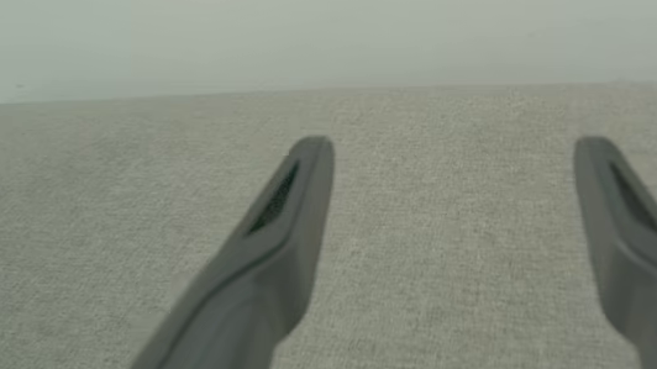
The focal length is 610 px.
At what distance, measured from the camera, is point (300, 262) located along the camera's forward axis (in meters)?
0.09

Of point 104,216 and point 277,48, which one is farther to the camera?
point 277,48

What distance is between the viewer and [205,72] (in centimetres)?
73.4

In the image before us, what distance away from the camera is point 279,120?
1.485ft

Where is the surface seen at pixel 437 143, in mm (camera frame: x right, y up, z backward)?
(68, 25, -372)

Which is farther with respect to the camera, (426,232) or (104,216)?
(104,216)

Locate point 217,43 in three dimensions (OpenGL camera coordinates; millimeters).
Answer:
(-124, 161, -702)

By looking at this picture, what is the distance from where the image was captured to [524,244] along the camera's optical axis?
0.921 feet

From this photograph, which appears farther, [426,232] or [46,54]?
[46,54]

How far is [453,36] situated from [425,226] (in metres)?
0.34

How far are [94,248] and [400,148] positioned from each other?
7.16 inches

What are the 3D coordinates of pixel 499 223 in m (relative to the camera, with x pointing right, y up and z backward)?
(0.085, -0.020, -0.296)

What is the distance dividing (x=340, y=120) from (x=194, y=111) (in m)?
0.14

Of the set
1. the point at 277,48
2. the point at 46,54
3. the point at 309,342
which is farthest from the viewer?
the point at 46,54

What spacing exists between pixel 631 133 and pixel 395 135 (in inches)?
5.88

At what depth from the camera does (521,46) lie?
0.57 m

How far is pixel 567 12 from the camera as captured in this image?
21.03 inches

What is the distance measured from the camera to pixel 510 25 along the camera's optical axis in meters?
0.56

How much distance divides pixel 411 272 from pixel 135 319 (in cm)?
13.3

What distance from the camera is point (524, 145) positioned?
1.147 feet

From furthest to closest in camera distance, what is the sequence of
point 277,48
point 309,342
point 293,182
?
point 277,48
point 309,342
point 293,182

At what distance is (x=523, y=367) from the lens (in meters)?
0.23

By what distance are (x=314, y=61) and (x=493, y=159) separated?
1.199ft
